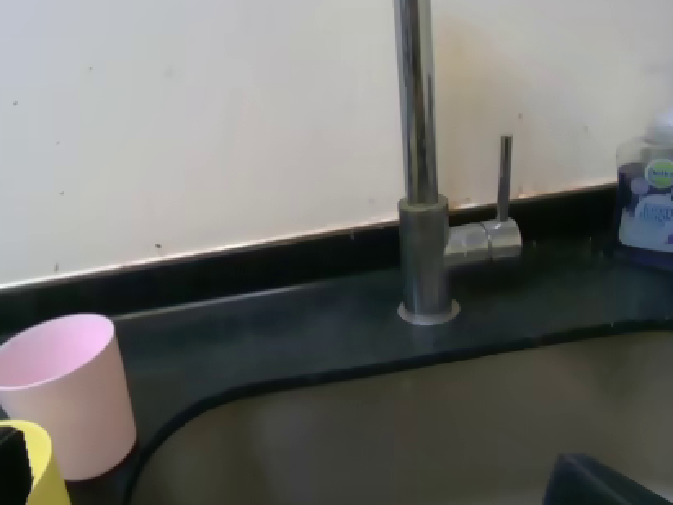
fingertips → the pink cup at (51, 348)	11.3 in
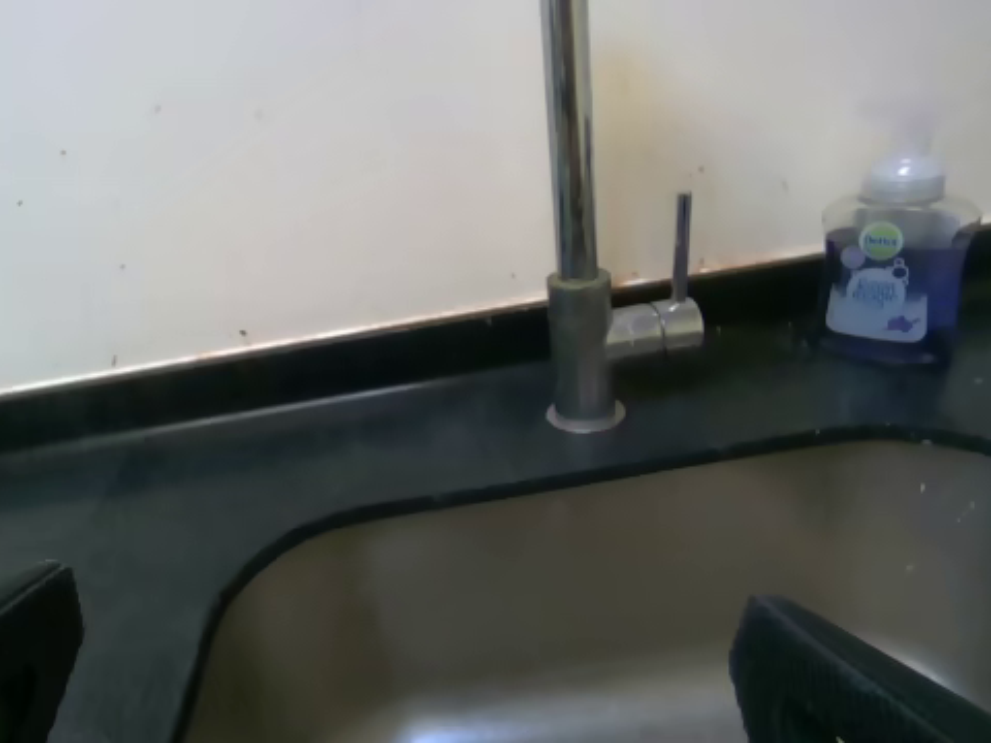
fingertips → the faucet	13.3 in
